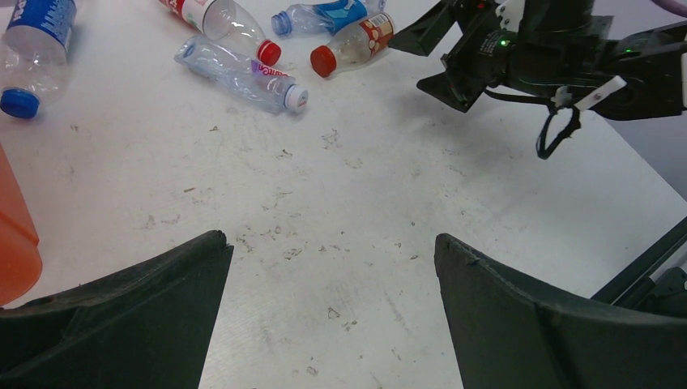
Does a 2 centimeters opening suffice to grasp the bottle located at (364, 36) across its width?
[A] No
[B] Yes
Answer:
A
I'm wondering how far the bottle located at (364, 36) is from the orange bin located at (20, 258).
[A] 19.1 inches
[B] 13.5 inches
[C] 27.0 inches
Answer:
A
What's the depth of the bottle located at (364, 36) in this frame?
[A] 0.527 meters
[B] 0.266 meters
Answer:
A
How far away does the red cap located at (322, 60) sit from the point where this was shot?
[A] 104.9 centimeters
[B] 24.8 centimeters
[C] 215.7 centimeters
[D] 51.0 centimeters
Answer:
D
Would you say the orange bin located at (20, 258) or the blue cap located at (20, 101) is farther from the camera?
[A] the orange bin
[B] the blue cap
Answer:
B
